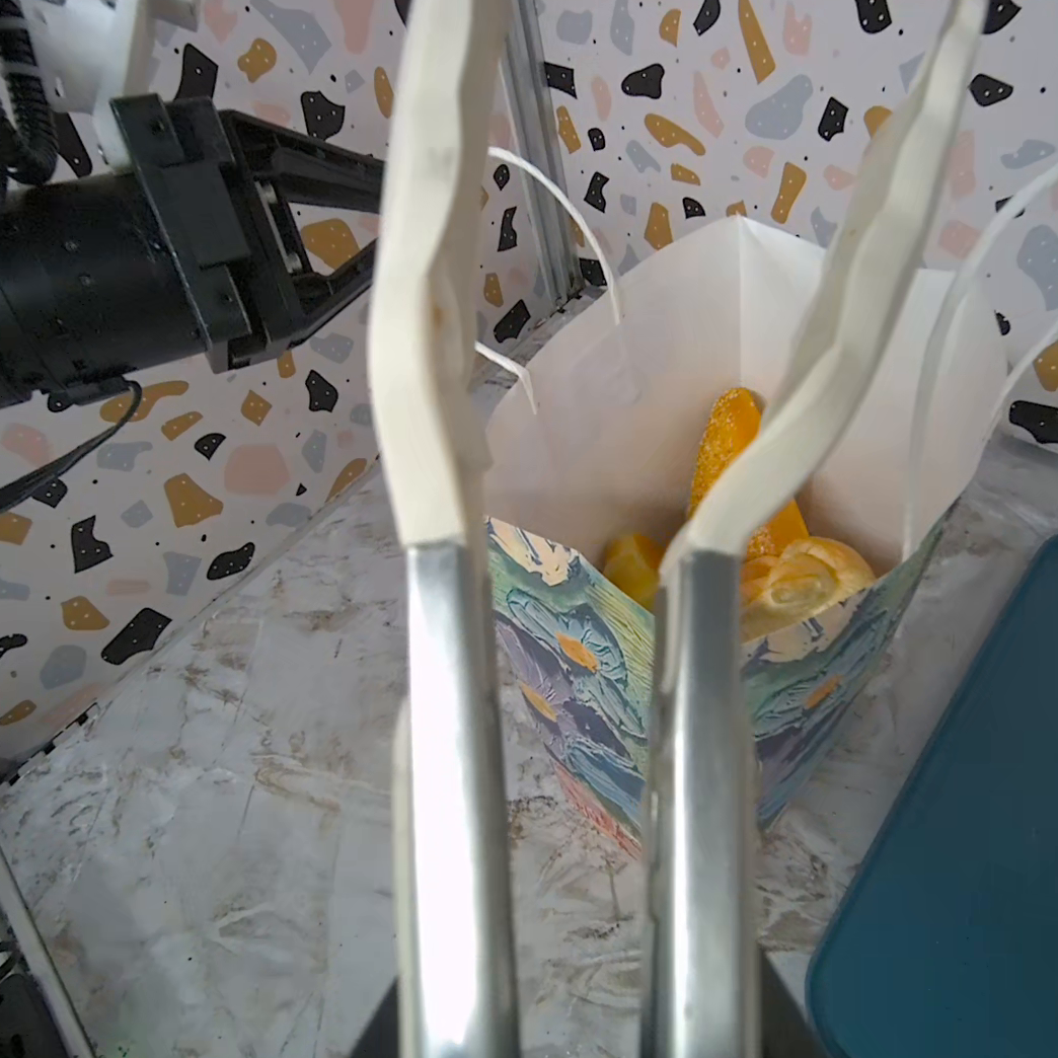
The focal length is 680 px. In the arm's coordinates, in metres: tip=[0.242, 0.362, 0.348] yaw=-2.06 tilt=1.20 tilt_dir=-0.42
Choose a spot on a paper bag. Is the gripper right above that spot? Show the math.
Paper bag: at (578, 669)
Where the gripper would land: (577, 944)
Offset right in the image ~ -0.021 m
Offset up in the image ~ 0.122 m
Image right, in the arm's axes = (cos(yaw), sin(yaw)) = (cos(-2.06), sin(-2.06)) = (-0.470, -0.883)
Image up, in the arm's axes = (-sin(yaw), cos(yaw)) = (0.883, -0.470)
Move = offset right * image right + offset up * image up = -0.021 * (-0.470, -0.883) + 0.122 * (0.883, -0.470) = (0.118, -0.039) m
Goal = tip + move = (0.242, 0.362) + (0.118, -0.039) = (0.360, 0.323) m
Distance to move = sqrt(0.118**2 + (-0.039)**2) = 0.124 m
Lined up (within 0.02 m)? 0.124 >= 0.02, so no
